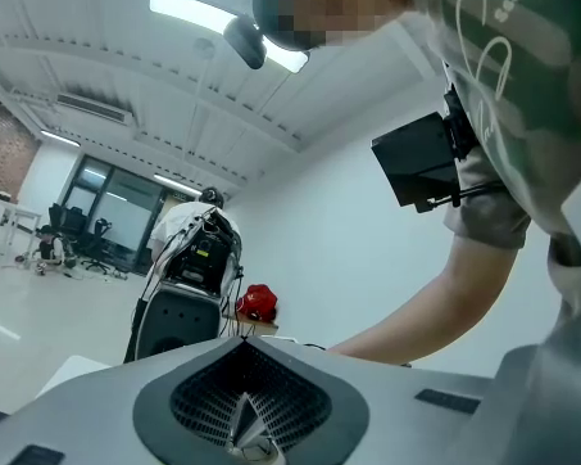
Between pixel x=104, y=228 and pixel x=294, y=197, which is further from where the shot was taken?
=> Pixel x=104, y=228
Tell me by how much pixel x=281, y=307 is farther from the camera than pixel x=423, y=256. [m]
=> 0.57 m
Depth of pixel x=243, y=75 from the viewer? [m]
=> 1.59 m
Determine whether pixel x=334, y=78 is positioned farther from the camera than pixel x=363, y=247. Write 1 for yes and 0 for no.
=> 1
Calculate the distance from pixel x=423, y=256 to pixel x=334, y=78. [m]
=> 1.65 m
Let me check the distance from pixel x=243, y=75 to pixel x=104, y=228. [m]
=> 3.24 m
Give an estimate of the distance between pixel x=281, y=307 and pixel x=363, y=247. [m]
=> 0.80 m
